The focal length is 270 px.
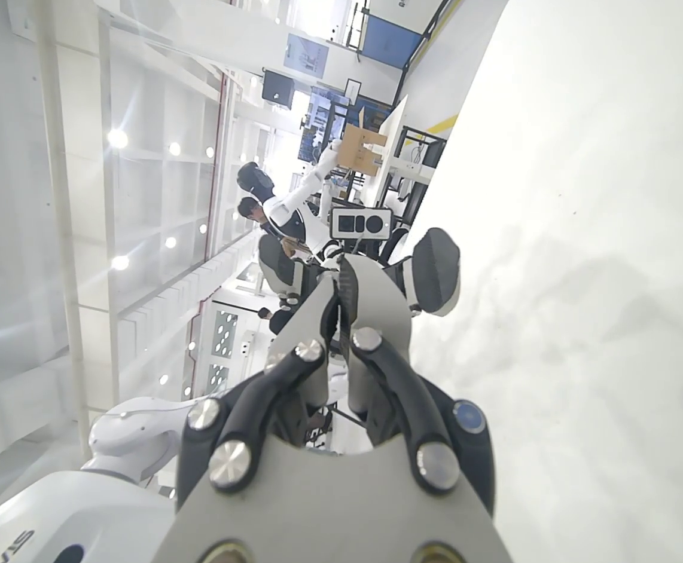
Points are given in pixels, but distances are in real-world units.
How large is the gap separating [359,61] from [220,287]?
4846 millimetres

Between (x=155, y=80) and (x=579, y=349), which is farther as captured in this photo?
(x=155, y=80)

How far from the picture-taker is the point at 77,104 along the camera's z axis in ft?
8.486

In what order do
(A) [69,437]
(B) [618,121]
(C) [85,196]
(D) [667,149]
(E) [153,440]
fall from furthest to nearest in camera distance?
(A) [69,437] > (C) [85,196] > (E) [153,440] > (B) [618,121] > (D) [667,149]

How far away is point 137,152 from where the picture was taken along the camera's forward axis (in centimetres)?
357.9

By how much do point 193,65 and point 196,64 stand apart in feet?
0.220

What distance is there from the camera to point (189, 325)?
18.099 feet

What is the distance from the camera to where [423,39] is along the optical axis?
12.295 ft

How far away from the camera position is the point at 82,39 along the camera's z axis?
2403 millimetres

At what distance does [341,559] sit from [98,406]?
18.102 feet

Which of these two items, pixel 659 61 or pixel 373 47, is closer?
pixel 659 61

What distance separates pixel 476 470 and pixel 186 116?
5360 millimetres

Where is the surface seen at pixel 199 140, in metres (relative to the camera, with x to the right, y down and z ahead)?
(-2.340, -2.356, 4.509)

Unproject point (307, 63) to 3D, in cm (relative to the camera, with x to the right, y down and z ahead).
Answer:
(-46.0, -300.5, 362.6)

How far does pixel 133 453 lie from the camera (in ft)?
1.615

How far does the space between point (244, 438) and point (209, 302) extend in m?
6.242

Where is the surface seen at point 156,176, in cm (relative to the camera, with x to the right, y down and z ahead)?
(-265.9, -153.9, 399.2)

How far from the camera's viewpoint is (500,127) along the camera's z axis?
337mm

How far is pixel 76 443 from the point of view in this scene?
417.6 cm

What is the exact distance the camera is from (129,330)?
4.131m

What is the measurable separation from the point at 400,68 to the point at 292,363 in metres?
5.202

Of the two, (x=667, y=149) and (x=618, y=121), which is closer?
(x=667, y=149)

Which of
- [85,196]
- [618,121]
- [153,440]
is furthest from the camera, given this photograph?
[85,196]
